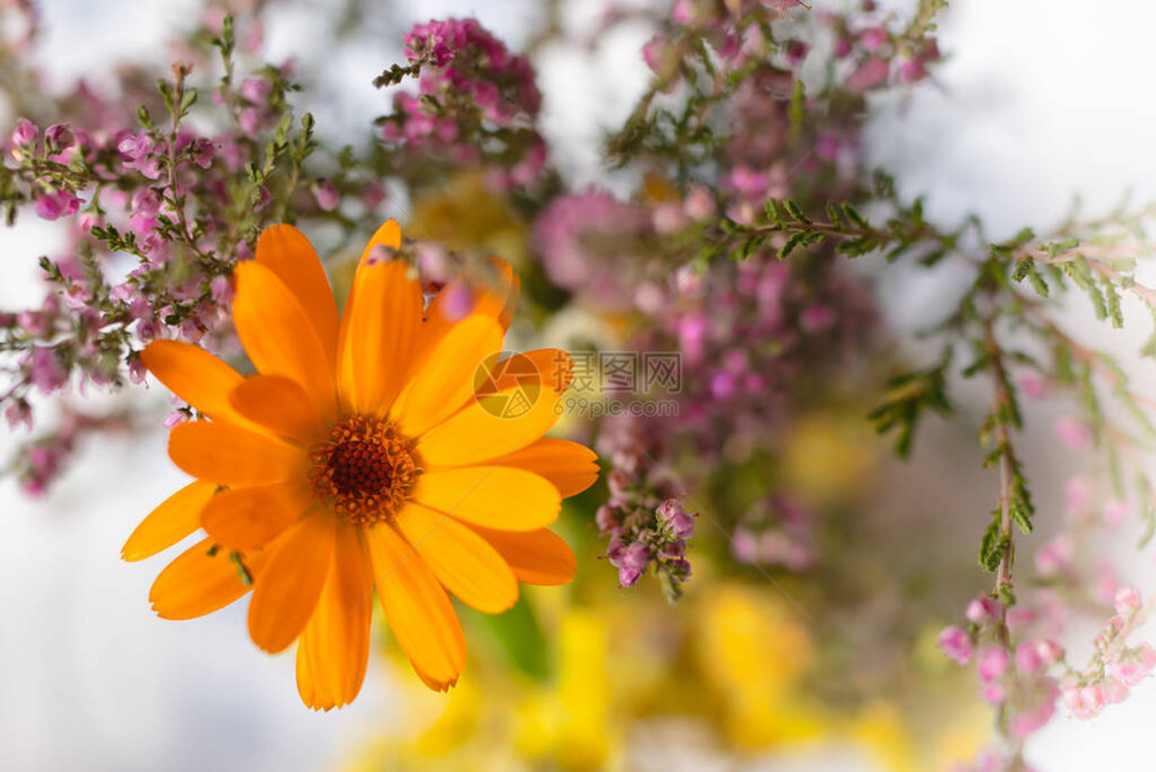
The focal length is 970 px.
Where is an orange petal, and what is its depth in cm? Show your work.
Position in the image: (339, 628)
Endpoints: (323, 709), (356, 529)
Span in pixels = sqrt((356 - 323)^2 + (709 - 529)^2) = 183 px
Physical span: about 2.2 cm
Depth = focal length * physical span / span in pixels = 970 * 2.2 / 183 = 11.7 cm
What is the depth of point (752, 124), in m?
0.149
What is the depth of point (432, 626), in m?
0.115
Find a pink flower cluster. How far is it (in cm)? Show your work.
Position in the image: (643, 514)
Endpoints: (618, 422), (671, 596)
Span in pixels = sqrt((671 - 618)^2 + (596 - 422)^2) = 182 px
Physical span: about 2.2 cm
Depth = focal length * physical span / span in pixels = 970 * 2.2 / 182 = 11.7 cm
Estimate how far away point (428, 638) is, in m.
0.115
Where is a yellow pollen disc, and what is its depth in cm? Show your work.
Position in the image: (364, 470)
Endpoints: (360, 416), (366, 525)
Span in pixels = sqrt((366 - 360)^2 + (525 - 416)^2) = 109 px
Physical span: about 1.4 cm
Depth = focal length * physical span / span in pixels = 970 * 1.4 / 109 = 12.5 cm
